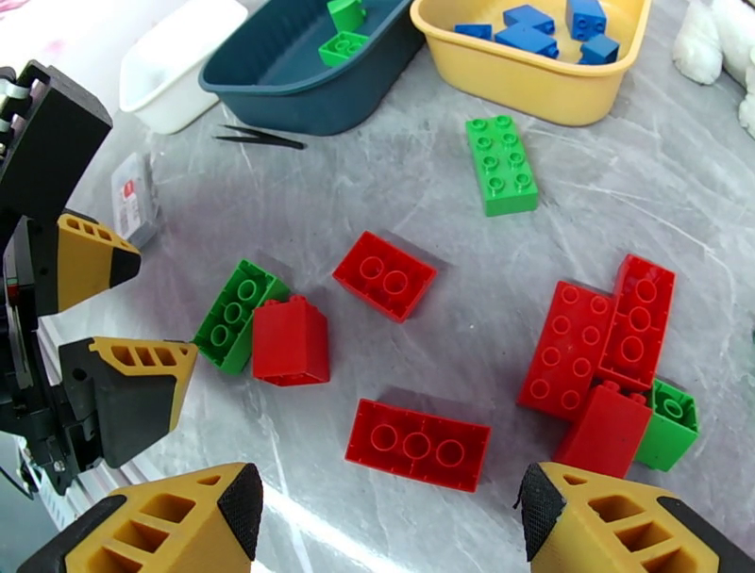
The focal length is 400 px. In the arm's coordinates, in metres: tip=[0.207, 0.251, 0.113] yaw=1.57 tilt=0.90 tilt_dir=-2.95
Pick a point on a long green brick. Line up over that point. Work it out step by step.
Long green brick: pixel (501, 166)
Where the gripper would land: (437, 468)
Gap right in the picture ≈ 0.047 m
Gap up in the picture ≈ 0.161 m
Picture right, in the arm's axes = (cos(yaw), sin(yaw)) = (cos(1.57), sin(1.57)) = (0.001, 1.000)
Picture up, in the arm's axes = (-sin(yaw), cos(yaw)) = (-1.000, 0.001)
Move = gap right × picture right + gap up × picture up = 0.047 × (0.001, 1.000) + 0.161 × (-1.000, 0.001) = (-0.161, 0.047) m
New position = tip + move = (0.207, 0.251) + (-0.161, 0.047) = (0.046, 0.298) m
Length of the move = √((-0.161)² + 0.047²) = 0.168 m
Lined up before the move (within 0.02 m)? 0.168 ≥ 0.02, so no
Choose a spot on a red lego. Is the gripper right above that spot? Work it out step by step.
Red lego: pixel (402, 442)
Where the gripper would land: (437, 468)
Gap right in the picture ≈ -0.017 m
Gap up in the picture ≈ 0.014 m
Picture right, in the arm's axes = (cos(yaw), sin(yaw)) = (cos(1.57), sin(1.57)) = (0.001, 1.000)
Picture up, in the arm's axes = (-sin(yaw), cos(yaw)) = (-1.000, 0.001)
Move = gap right × picture right + gap up × picture up = -0.017 × (0.001, 1.000) + 0.014 × (-1.000, 0.001) = (-0.014, -0.017) m
New position = tip + move = (0.207, 0.251) + (-0.014, -0.017) = (0.193, 0.234) m
Length of the move = √((-0.014)² + (-0.017)²) = 0.022 m
Lined up (within 0.02 m)? 0.022 ≥ 0.02, so no
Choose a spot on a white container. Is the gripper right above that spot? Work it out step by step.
White container: pixel (160, 90)
Where the gripper would land: (437, 468)
Gap right in the picture ≈ -0.222 m
Gap up in the picture ≈ 0.290 m
Picture right, in the arm's axes = (cos(yaw), sin(yaw)) = (cos(1.57), sin(1.57)) = (0.001, 1.000)
Picture up, in the arm's axes = (-sin(yaw), cos(yaw)) = (-1.000, 0.001)
Move = gap right × picture right + gap up × picture up = -0.222 × (0.001, 1.000) + 0.290 × (-1.000, 0.001) = (-0.290, -0.222) m
New position = tip + move = (0.207, 0.251) + (-0.290, -0.222) = (-0.083, 0.029) m
Length of the move = √((-0.290)² + (-0.222)²) = 0.365 m
Lined up (within 0.02 m)? 0.365 ≥ 0.02, so no
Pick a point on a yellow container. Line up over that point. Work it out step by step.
Yellow container: pixel (564, 92)
Where the gripper would land: (437, 468)
Gap right in the picture ≈ 0.096 m
Gap up in the picture ≈ 0.200 m
Picture right, in the arm's axes = (cos(yaw), sin(yaw)) = (cos(1.57), sin(1.57)) = (0.001, 1.000)
Picture up, in the arm's axes = (-sin(yaw), cos(yaw)) = (-1.000, 0.001)
Move = gap right × picture right + gap up × picture up = 0.096 × (0.001, 1.000) + 0.200 × (-1.000, 0.001) = (-0.200, 0.096) m
New position = tip + move = (0.207, 0.251) + (-0.200, 0.096) = (0.007, 0.347) m
Length of the move = √((-0.200)² + 0.096²) = 0.222 m
Lined up before the move (within 0.02 m)? 0.222 ≥ 0.02, so no
